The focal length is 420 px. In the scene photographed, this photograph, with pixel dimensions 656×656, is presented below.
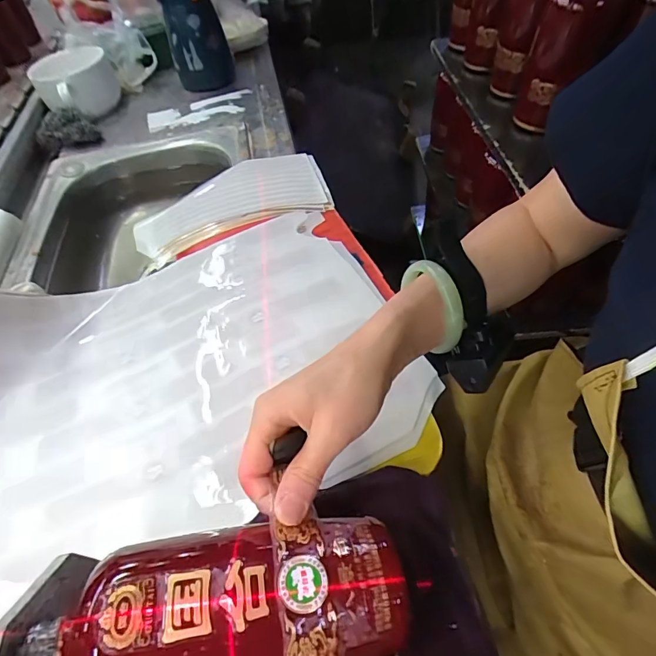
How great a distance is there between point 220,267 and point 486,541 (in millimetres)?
409

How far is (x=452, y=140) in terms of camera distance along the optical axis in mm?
917

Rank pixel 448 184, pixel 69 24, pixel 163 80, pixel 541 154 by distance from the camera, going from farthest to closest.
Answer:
pixel 448 184 → pixel 163 80 → pixel 69 24 → pixel 541 154

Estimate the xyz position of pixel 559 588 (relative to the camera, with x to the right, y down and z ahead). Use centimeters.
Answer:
(17.1, 19.2, 30.7)

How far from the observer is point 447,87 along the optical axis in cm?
89.0

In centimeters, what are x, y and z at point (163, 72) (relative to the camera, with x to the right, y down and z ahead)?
(-35.8, -55.5, 90.4)

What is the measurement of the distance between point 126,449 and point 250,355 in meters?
0.140

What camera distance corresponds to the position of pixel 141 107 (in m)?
0.829

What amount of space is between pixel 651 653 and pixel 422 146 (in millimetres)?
997

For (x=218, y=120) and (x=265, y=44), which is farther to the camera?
(x=265, y=44)

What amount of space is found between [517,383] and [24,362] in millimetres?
499

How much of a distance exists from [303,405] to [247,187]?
0.536m

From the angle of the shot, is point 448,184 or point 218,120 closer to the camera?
point 218,120

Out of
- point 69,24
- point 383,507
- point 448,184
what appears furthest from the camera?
point 448,184

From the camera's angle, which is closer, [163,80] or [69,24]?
[69,24]

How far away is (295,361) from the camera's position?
412 millimetres

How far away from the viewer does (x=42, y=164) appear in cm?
73.1

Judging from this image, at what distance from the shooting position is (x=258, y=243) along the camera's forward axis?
0.530 metres

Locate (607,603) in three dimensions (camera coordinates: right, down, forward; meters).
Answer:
(0.194, 0.191, 0.289)

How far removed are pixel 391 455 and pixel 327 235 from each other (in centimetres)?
29.2

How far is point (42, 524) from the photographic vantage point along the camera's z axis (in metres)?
0.350

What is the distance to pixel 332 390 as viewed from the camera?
0.254 metres

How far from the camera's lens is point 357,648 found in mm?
207
